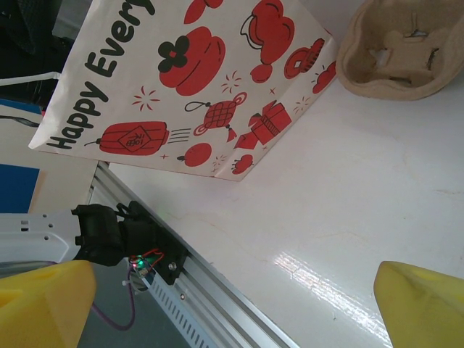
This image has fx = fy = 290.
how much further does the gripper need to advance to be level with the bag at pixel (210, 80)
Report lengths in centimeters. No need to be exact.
The bag at pixel (210, 80) is 19 cm ahead.
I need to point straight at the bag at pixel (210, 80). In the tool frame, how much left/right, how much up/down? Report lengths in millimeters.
Move 21 mm to the left and 34 mm up.
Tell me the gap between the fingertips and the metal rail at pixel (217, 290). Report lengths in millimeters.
That's about 349 mm.
